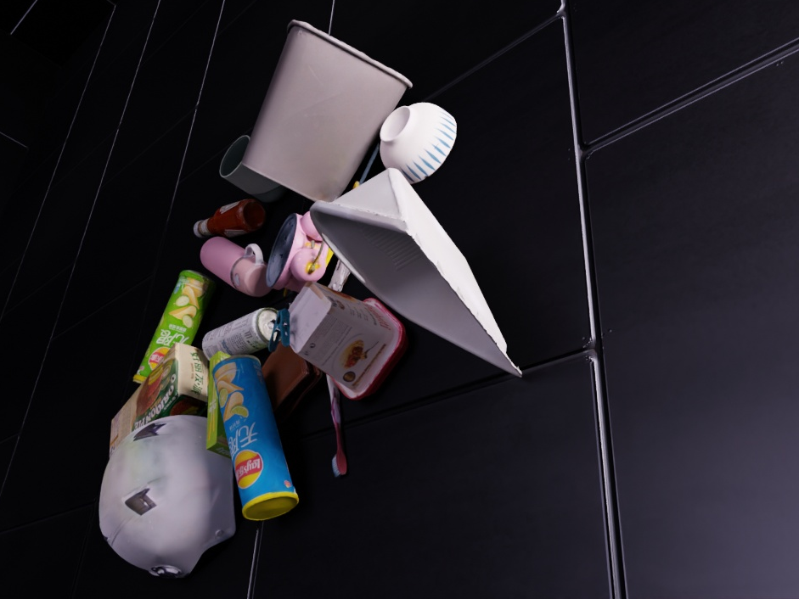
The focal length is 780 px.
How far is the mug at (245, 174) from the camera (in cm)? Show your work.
Edge pixels: (233, 142), (273, 201)
Actual size across the line of sight ≈ 12.6 cm
Apparent size = √((273 - 233)² + (201 - 142)²) = 71 px
Distance = focal length · actual size / apparent size = 780 · 12.6 / 71 = 138.4 cm
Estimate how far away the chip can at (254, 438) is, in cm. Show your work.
Edge pixels: (233, 355), (273, 517)
Actual size across the line of sight ≈ 22.0 cm
Apparent size = √((273 - 233)² + (517 - 355)²) = 167 px
Distance = focal length · actual size / apparent size = 780 · 22.0 / 167 = 102.8 cm
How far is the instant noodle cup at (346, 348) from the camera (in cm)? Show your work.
Edge pixels: (298, 292), (389, 371)
Actual size across the line of sight ≈ 14.9 cm
Apparent size = √((389 - 298)² + (371 - 292)²) = 121 px
Distance = focal length · actual size / apparent size = 780 · 14.9 / 121 = 96.0 cm
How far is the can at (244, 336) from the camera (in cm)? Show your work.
Edge pixels: (202, 349), (277, 316)
Actual size across the line of sight ≈ 12.9 cm
Apparent size = √((277 - 202)² + (349 - 316)²) = 82 px
Distance = focal length · actual size / apparent size = 780 · 12.9 / 82 = 122.7 cm
